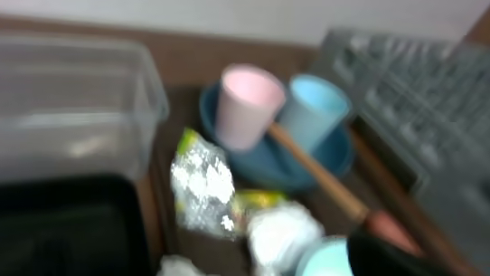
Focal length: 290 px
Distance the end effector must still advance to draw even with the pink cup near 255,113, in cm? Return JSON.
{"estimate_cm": 23.3}
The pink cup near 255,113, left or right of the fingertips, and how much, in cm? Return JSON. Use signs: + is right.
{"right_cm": 5.2}
